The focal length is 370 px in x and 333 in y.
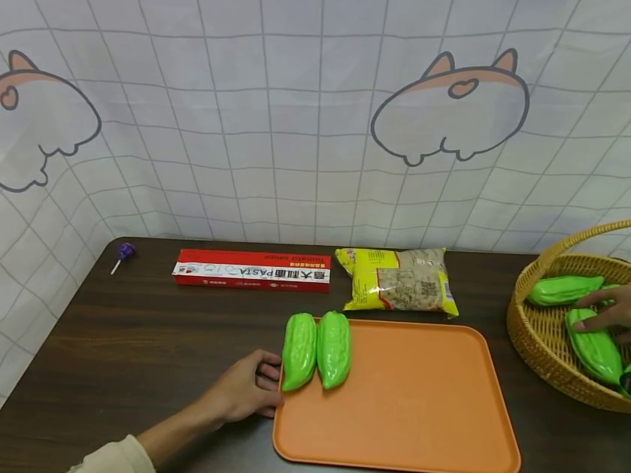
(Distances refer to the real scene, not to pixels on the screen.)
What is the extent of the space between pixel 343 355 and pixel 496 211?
385 mm

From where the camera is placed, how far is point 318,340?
1.817 feet

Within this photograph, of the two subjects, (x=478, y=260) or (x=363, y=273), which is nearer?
(x=363, y=273)

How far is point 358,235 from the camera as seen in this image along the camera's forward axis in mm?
726

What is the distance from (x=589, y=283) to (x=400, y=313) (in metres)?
0.30

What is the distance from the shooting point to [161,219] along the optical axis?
2.425 feet

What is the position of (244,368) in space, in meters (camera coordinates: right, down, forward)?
(-0.093, 0.192, 0.491)

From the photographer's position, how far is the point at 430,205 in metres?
0.65

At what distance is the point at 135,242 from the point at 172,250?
8.9 cm

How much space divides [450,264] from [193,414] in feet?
1.80

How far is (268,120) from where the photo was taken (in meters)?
0.53

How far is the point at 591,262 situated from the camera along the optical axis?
0.64 m

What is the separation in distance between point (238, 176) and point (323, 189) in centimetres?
14.3

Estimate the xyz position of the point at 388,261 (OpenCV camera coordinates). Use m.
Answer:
(0.125, 0.048, 0.647)

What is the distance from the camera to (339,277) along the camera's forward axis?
0.69m

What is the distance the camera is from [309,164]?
0.58m

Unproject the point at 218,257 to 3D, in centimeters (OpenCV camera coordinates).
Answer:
(-17.8, 4.2, 68.3)

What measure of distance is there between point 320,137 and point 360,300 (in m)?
0.29

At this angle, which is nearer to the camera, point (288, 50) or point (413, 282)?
point (288, 50)

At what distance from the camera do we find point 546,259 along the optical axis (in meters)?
0.49

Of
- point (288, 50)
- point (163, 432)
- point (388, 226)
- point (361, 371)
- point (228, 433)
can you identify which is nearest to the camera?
point (163, 432)

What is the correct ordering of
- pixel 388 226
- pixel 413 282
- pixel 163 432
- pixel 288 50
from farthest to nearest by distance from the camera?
pixel 388 226 → pixel 413 282 → pixel 288 50 → pixel 163 432

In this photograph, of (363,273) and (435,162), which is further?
(363,273)
